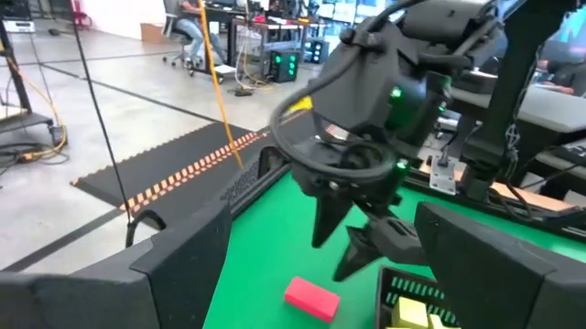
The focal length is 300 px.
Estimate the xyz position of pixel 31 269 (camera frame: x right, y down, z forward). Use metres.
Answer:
(-1.147, 0.443, 1.276)

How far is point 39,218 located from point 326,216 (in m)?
1.849

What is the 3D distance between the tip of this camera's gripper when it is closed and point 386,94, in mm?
118

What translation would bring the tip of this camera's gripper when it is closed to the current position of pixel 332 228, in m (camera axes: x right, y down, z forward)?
(0.033, 0.053, 0.237)

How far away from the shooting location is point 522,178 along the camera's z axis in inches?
31.16

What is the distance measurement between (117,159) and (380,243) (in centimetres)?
231.9

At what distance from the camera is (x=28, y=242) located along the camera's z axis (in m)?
1.401

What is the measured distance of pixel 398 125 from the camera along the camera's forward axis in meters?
0.225

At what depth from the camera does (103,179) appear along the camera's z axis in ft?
6.239

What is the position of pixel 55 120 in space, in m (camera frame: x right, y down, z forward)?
(-1.985, -0.392, 2.425)

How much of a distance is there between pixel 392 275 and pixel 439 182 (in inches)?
13.94

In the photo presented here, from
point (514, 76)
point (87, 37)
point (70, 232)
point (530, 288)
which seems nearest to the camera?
point (530, 288)

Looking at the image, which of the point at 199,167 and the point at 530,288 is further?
the point at 199,167

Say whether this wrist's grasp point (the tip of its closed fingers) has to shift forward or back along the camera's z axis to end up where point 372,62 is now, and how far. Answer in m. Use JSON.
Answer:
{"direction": "forward", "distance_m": 0.087}

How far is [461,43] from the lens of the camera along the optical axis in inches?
8.87

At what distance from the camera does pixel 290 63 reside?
4.715 meters

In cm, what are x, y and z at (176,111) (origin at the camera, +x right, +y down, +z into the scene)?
(-123.3, -57.5, 305.9)

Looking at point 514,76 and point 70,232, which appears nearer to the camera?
point 514,76

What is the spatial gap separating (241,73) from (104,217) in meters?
3.492

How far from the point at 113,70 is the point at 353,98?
4795 millimetres

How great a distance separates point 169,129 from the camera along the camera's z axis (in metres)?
2.685

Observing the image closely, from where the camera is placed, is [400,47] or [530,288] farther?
[400,47]

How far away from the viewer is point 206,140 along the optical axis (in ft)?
8.413

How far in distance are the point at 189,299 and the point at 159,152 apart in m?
2.442

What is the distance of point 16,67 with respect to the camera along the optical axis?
2.235 meters

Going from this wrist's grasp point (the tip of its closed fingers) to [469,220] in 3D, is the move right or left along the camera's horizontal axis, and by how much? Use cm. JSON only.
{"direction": "right", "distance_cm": 4.1}

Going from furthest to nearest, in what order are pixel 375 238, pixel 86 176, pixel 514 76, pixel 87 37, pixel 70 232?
pixel 87 37
pixel 86 176
pixel 70 232
pixel 514 76
pixel 375 238
